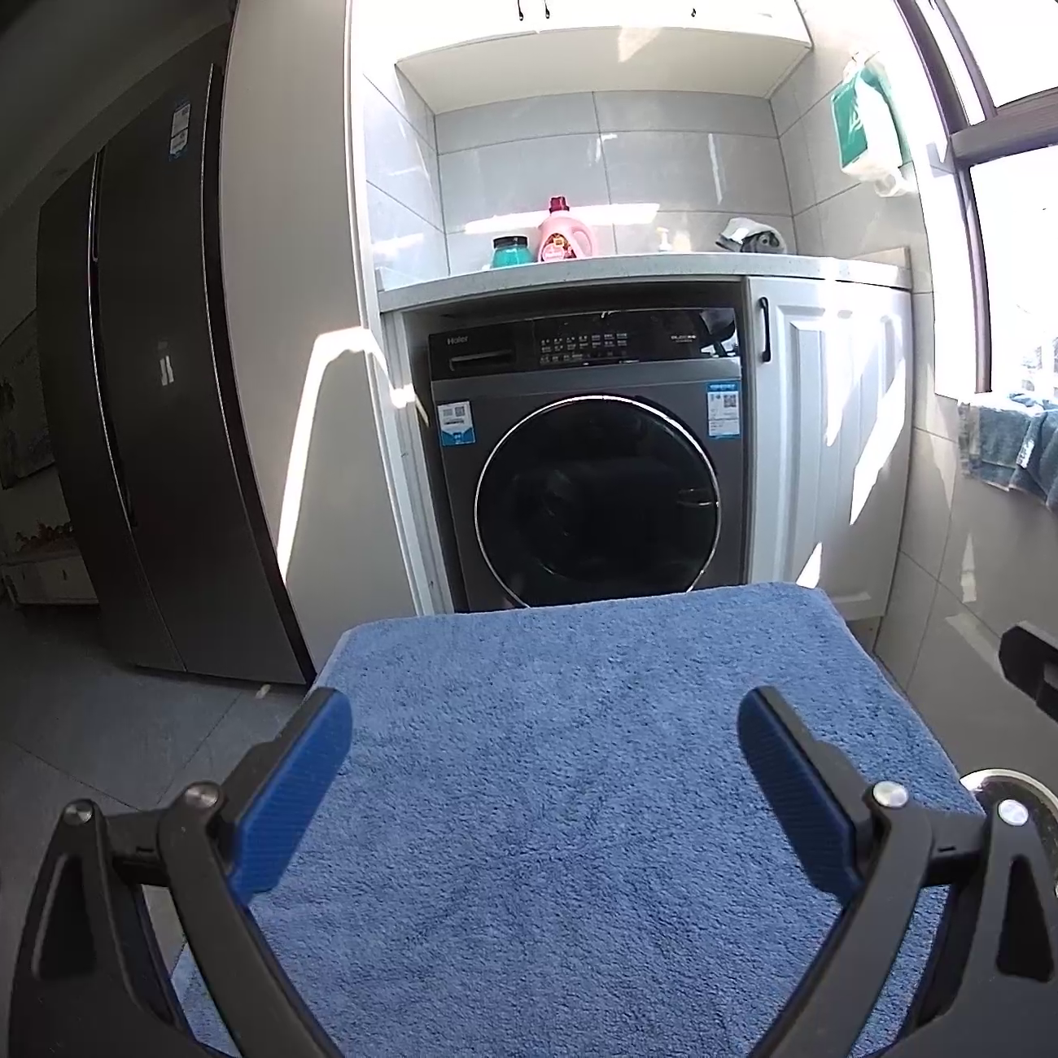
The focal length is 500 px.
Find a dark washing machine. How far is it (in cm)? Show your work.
Pixel: (586, 481)
Endpoints: (443, 471), (744, 441)
Size in pixels = sqrt((744 - 443)^2 + (471 - 441)^2) = 302 px
Physical size ≈ 59.3 cm
Distance from the camera = focal length * physical size / size in pixels = 500 * 59.3 / 302 = 98.2 cm
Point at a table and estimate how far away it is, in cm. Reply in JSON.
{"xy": [578, 782], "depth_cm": 35.4}
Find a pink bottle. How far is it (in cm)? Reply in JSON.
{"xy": [566, 233], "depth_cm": 122.4}
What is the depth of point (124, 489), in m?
1.029
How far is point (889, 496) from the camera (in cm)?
93.7
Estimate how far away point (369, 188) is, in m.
0.763
